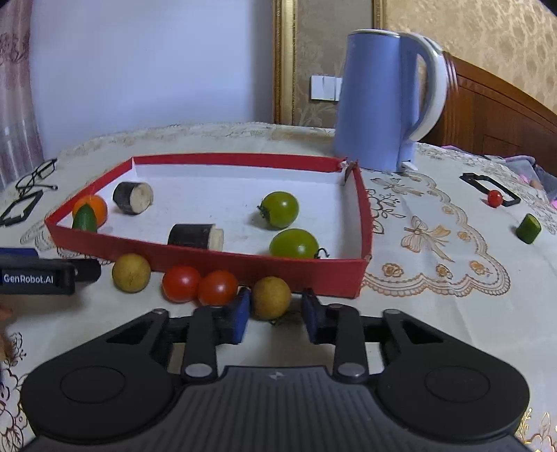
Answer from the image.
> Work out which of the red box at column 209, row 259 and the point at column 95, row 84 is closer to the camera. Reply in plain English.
Closer: the red box at column 209, row 259
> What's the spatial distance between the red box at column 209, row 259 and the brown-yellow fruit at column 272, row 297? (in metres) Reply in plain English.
About 0.049 meters.
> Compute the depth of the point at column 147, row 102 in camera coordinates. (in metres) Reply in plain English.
0.873 meters or so.
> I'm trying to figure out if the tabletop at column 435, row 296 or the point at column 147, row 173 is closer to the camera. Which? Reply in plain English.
The tabletop at column 435, row 296, I think.
